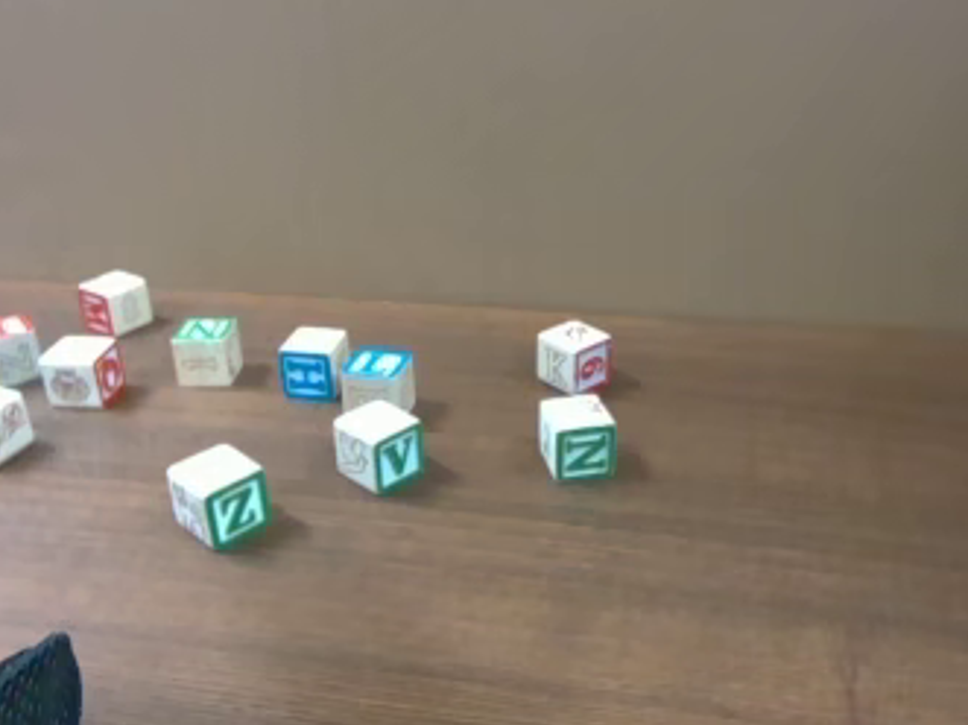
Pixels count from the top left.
Operator: After mirroring the image left-to-right, which would appear higher, the top block at (x=568, y=349) or the pale cube at (x=217, y=480)?
Robot: the top block
Operator: Suppose a gust pushed the top block at (x=568, y=349) leftward in the camera's view. Would that bring it nearer to the pale cube at (x=217, y=480) side to side?
Robot: yes
Operator: Which side of the top block at (x=568, y=349) would I tap, right or left as seen in the image, to move it closer to the pale cube at (x=217, y=480)?
Robot: right
